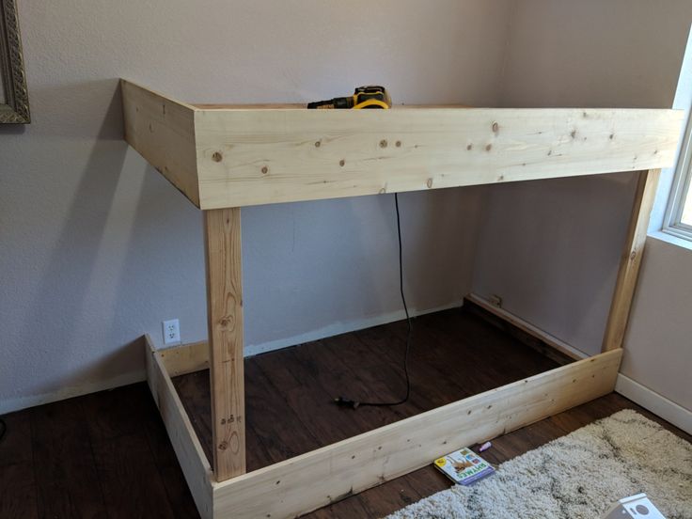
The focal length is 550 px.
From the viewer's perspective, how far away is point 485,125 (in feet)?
4.86

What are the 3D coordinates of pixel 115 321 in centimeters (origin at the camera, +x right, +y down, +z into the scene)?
(-86, 23, 205)

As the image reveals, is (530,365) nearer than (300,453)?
No

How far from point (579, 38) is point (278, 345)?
1.82 metres

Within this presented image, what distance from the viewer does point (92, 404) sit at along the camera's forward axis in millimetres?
2020

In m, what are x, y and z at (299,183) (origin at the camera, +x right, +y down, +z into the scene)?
(-0.11, -0.17, 1.25)

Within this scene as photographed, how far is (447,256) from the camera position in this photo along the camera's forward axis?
2.82m

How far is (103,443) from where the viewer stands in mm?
1825

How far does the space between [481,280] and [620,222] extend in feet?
2.78

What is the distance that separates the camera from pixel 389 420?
2002 millimetres

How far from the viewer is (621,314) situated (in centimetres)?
217

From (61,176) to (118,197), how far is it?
0.63 feet

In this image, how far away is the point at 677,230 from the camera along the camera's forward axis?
213 centimetres

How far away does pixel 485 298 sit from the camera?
2.89 meters

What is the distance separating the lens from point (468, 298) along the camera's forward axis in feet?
9.61

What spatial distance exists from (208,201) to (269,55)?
1087 millimetres

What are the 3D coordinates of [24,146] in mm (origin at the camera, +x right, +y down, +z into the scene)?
(-1025, -362, 1754)

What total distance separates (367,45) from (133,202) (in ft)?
3.63

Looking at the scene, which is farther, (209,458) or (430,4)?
(430,4)

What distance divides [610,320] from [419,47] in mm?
1374

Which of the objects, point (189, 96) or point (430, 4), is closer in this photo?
point (189, 96)
